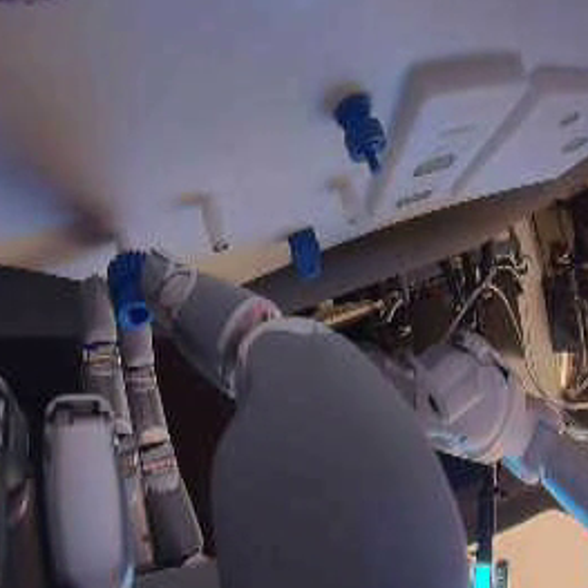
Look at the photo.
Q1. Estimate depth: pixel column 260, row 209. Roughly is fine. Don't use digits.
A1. sixteen centimetres

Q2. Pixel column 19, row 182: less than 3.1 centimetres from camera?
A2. no

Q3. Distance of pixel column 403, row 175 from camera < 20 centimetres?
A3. yes

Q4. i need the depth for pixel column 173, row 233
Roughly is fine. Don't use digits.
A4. fourteen centimetres

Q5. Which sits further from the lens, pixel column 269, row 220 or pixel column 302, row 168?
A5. pixel column 269, row 220

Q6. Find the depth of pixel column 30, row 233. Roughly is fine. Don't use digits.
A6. eight centimetres

